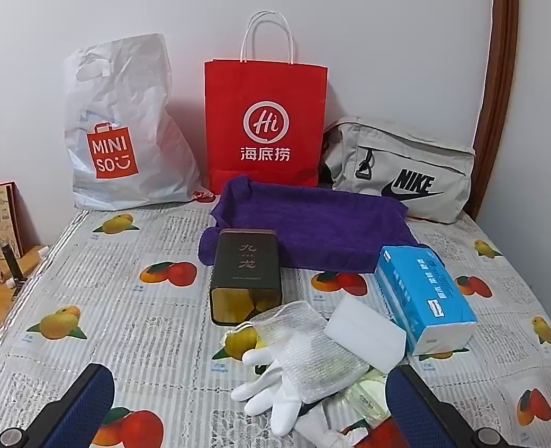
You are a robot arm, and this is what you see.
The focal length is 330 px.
Prompt: Compare the glossy fruit-print tablecloth at (160, 330) with pixel (496, 225): which one is closer to the camera?
Response: The glossy fruit-print tablecloth at (160, 330)

Prompt: Who's closer to the camera, pixel (293, 187) or pixel (92, 130)?
Response: Pixel (92, 130)

Prompt: What's the depth of pixel (53, 290) in this frame?
Response: Around 385 mm

Prompt: Work out how far pixel (455, 95) is from the camera's viewpoint.
Response: Around 724 mm

Prompt: pixel (485, 227) vs pixel (211, 416), which is further away
Response: Pixel (485, 227)

Prompt: Can you estimate how far pixel (455, 95) is from the glossy fruit-print tablecloth at (160, 330)?
Response: Around 864 mm

